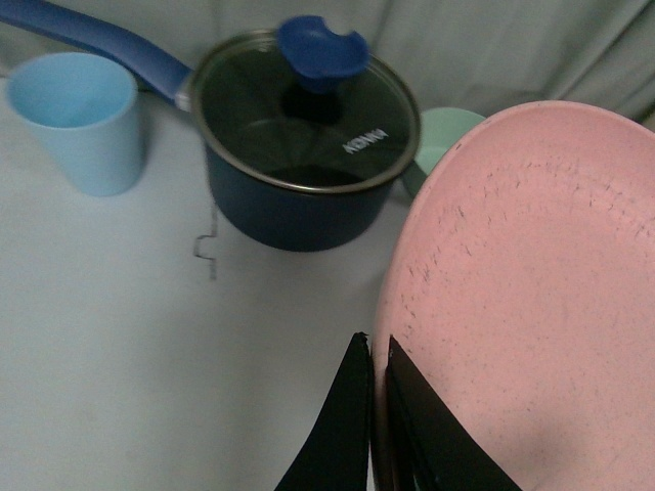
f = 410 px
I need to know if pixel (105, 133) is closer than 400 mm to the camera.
yes
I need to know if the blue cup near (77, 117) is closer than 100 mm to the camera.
no
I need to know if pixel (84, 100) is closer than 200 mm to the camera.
no
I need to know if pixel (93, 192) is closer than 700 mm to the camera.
yes
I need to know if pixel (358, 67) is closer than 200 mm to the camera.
no
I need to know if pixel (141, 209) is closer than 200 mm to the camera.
no
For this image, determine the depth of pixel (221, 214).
roughly 342 mm
